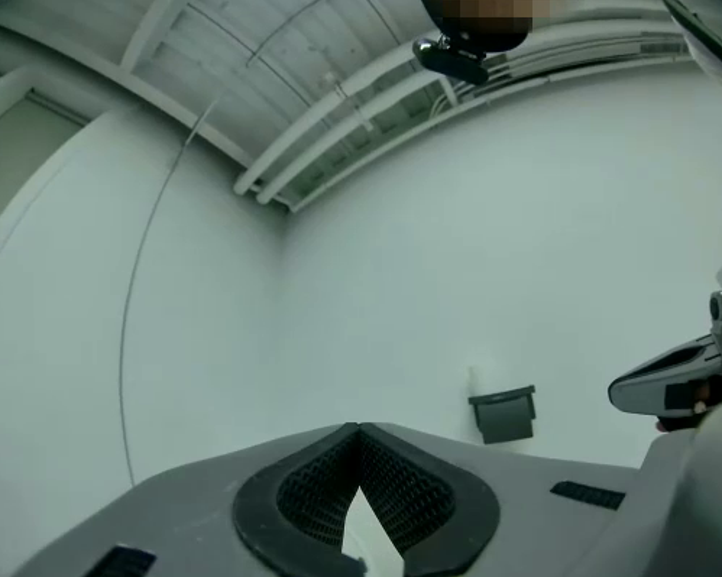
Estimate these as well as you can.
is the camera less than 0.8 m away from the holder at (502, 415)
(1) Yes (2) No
(1) Yes
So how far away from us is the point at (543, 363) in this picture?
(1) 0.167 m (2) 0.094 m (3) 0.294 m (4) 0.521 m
(4) 0.521 m
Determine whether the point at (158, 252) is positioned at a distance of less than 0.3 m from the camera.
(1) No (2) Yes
(1) No
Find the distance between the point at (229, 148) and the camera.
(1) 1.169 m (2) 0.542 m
(1) 1.169 m
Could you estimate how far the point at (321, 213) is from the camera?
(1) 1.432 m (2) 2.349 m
(1) 1.432 m
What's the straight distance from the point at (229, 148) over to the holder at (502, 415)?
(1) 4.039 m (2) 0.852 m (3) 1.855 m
(3) 1.855 m
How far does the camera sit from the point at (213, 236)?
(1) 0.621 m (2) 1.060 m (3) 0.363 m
(2) 1.060 m
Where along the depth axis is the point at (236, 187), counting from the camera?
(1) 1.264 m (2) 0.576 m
(1) 1.264 m
